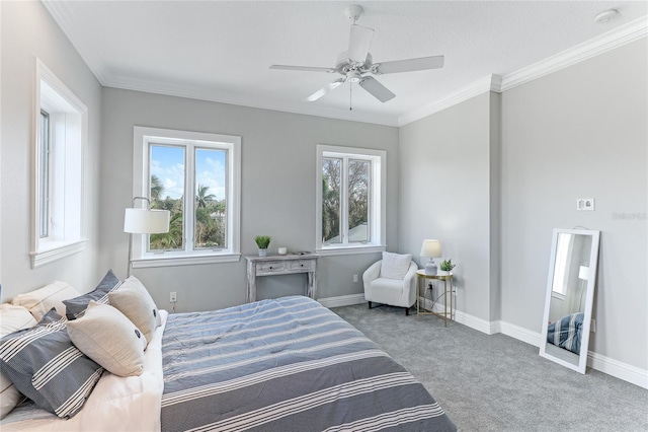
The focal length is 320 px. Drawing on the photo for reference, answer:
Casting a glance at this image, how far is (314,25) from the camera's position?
2.58 meters

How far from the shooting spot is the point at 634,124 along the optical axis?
8.65 ft

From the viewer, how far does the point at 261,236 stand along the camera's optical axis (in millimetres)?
4199

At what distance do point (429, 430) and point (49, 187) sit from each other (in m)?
3.28

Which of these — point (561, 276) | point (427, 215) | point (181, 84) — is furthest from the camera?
point (427, 215)

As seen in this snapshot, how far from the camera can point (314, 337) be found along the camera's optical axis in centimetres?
200

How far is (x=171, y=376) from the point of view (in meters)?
1.55

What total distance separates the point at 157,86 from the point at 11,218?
2.49m

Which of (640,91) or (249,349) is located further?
(640,91)

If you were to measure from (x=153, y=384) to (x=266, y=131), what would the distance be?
137 inches

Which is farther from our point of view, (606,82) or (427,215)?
(427,215)

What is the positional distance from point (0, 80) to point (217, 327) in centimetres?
184

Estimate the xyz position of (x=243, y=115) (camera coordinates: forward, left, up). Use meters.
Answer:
(4.20, 1.07, 1.34)

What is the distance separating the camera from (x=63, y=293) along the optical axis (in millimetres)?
2051

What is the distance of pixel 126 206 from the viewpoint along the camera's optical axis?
12.0ft

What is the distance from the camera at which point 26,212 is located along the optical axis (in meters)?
1.94

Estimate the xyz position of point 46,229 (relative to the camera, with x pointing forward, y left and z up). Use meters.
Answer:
(2.59, 2.29, -0.11)

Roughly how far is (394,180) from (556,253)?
255cm

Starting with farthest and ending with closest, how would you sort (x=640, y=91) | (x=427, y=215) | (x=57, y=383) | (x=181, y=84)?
(x=427, y=215)
(x=181, y=84)
(x=640, y=91)
(x=57, y=383)

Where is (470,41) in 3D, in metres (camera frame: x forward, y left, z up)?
(2.82, -1.31, 1.56)

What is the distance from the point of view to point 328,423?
1.42 metres

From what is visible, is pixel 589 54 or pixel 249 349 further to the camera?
pixel 589 54

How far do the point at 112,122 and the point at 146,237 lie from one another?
4.53 feet
